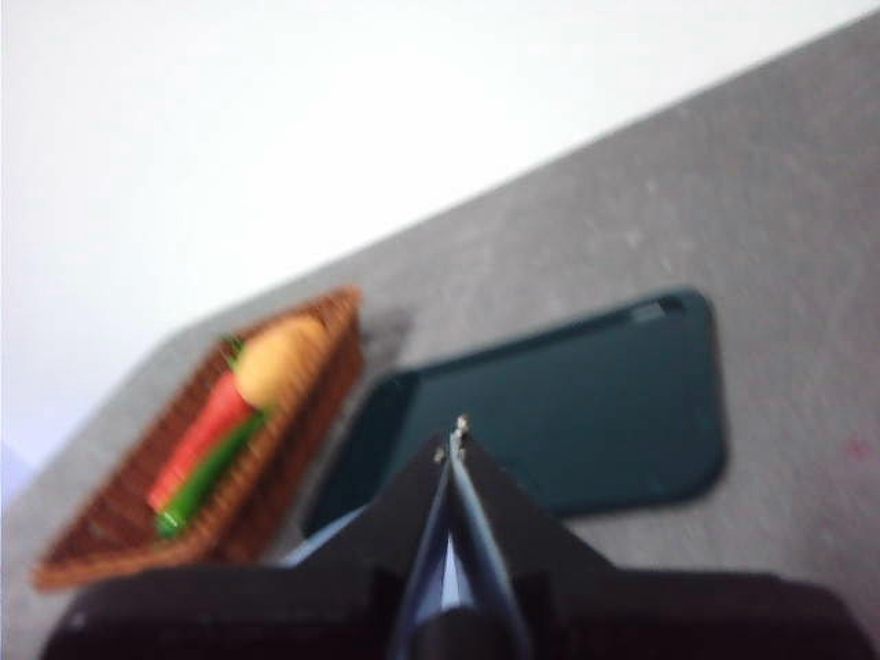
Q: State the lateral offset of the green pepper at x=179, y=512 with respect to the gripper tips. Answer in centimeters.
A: 19.3 centimeters to the left
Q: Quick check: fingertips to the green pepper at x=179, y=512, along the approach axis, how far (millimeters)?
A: 262 millimeters
